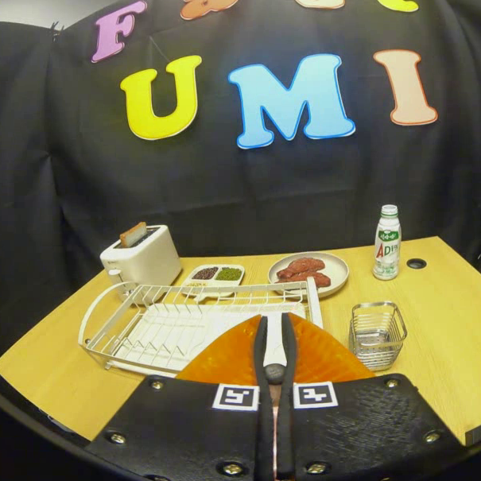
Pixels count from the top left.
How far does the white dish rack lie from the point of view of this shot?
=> 45.2 centimeters
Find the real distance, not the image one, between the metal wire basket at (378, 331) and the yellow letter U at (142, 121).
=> 92.3 centimeters
